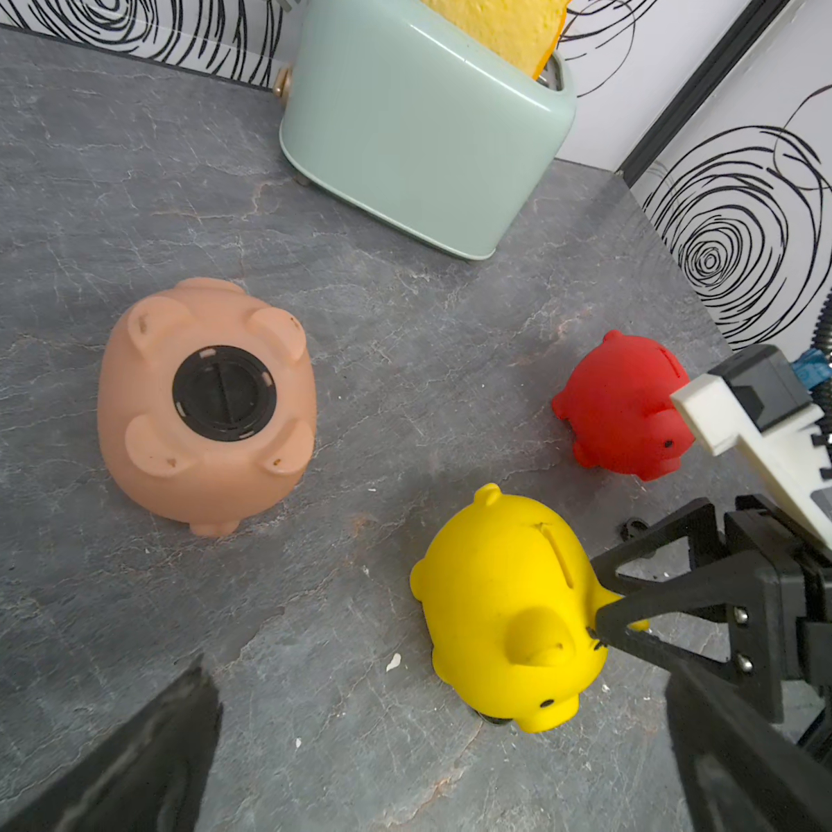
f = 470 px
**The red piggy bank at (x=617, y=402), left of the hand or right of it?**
right

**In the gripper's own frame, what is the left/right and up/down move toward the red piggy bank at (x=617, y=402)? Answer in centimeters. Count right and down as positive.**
14.5, 7.2

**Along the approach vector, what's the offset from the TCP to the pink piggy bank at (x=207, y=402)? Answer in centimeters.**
13.0

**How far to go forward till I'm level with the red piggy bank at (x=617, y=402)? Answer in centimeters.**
28.4

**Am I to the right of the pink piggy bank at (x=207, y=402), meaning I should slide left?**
Yep

